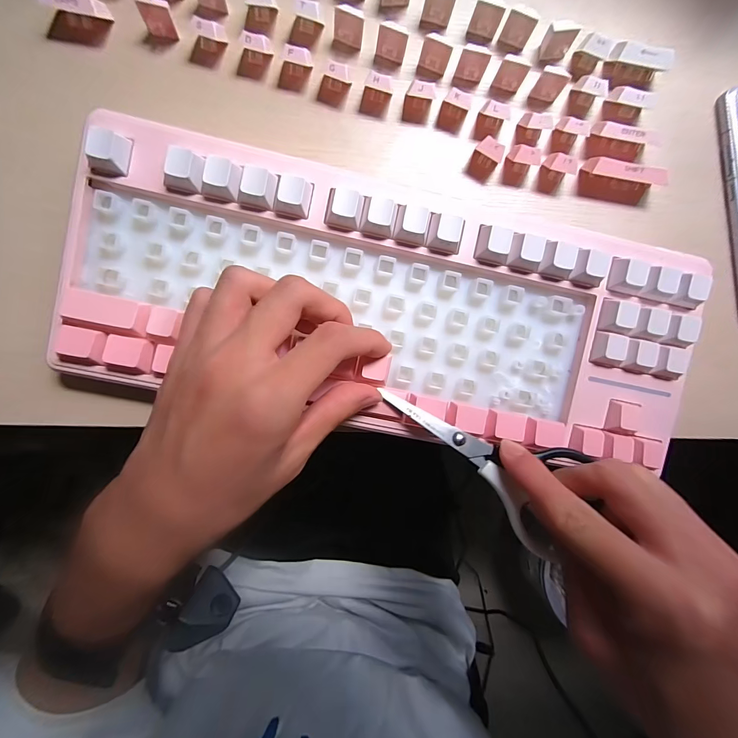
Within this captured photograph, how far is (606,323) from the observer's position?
0.671 ft

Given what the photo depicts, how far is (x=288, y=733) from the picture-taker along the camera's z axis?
0.23 m

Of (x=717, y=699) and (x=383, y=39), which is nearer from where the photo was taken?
(x=717, y=699)

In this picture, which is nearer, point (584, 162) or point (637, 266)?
point (637, 266)

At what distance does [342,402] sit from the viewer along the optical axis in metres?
0.18

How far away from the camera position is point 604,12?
25.7cm

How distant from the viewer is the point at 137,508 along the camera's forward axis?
5.86 inches

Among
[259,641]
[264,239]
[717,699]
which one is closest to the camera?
[717,699]

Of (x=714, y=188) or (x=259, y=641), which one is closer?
(x=714, y=188)

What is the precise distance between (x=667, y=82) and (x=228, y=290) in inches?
12.54

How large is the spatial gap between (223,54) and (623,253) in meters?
0.27

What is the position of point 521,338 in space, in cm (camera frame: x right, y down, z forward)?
(9.0, -1.8, 21.3)

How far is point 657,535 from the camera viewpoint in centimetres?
15.3

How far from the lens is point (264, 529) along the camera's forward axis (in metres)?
0.40

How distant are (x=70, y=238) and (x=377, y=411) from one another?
18.4cm

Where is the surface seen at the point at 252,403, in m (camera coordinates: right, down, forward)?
(-0.045, 0.013, 0.140)

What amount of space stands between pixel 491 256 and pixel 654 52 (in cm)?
17.8

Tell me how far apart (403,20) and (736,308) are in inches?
11.43

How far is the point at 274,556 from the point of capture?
1.298ft

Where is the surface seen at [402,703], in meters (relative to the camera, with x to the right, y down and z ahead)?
(0.024, 0.237, 0.256)

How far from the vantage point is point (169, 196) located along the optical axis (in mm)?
190

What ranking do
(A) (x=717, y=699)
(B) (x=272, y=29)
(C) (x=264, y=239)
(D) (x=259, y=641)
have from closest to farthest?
(A) (x=717, y=699), (C) (x=264, y=239), (B) (x=272, y=29), (D) (x=259, y=641)

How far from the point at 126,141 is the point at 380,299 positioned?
0.15m
